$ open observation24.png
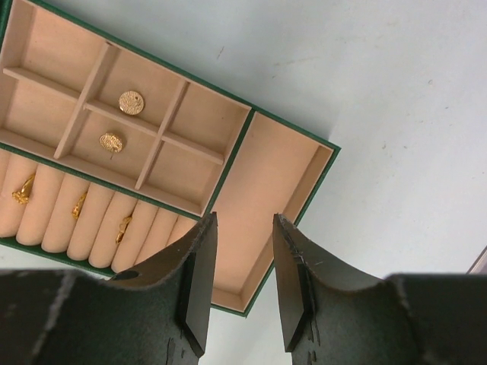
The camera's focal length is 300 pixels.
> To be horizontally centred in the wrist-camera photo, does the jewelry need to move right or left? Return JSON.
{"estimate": "right"}
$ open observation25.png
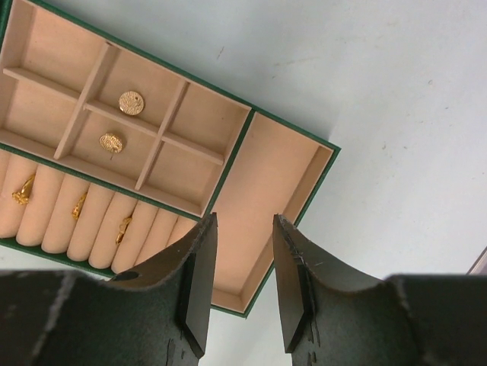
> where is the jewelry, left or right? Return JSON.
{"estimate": "left"}
